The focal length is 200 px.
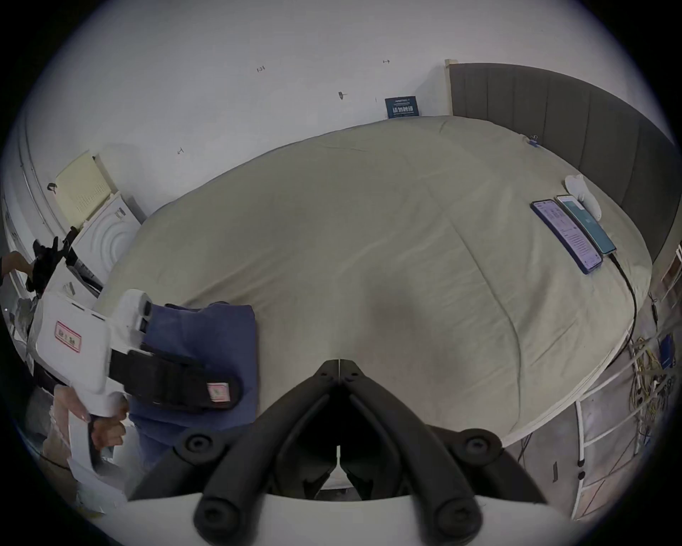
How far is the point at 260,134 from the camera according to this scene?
864 mm

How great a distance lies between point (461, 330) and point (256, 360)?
0.713 ft

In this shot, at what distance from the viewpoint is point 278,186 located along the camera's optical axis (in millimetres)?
472

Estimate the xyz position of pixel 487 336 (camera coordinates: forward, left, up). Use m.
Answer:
(0.157, -0.142, -0.062)

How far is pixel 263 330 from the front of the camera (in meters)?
0.222

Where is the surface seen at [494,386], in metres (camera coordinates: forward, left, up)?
(0.127, -0.136, -0.101)

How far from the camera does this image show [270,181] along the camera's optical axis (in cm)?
52.2

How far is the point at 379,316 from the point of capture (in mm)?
203

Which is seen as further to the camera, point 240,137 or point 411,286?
point 240,137

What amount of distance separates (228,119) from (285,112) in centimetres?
31.5

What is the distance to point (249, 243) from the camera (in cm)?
33.6

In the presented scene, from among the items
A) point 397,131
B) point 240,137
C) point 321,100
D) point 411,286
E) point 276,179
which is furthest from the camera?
point 240,137

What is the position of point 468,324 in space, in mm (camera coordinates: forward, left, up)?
(171, -126, -51)

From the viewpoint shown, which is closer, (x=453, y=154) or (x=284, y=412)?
(x=284, y=412)

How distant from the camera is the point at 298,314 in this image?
22.7 centimetres

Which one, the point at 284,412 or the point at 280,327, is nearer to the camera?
the point at 284,412

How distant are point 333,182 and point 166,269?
45.4 centimetres

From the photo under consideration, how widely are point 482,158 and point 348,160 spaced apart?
34.3 centimetres

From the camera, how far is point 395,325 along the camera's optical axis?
19.3 centimetres

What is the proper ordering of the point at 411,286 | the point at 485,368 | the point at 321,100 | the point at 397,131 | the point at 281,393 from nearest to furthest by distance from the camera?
the point at 485,368
the point at 281,393
the point at 411,286
the point at 397,131
the point at 321,100

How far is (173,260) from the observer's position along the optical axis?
0.392m

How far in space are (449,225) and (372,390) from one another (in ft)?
0.855

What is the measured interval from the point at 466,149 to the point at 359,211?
37.7cm
